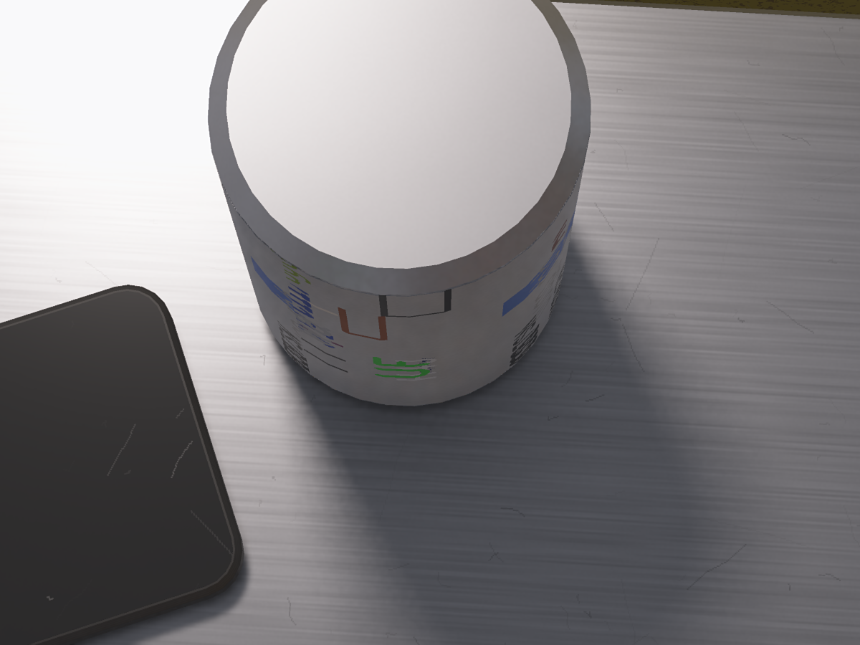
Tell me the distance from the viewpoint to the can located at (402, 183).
It's about 43.8 centimetres away.

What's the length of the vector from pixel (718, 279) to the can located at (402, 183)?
Just about 13.2 centimetres.

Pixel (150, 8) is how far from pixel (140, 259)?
Close to 6.4 centimetres.

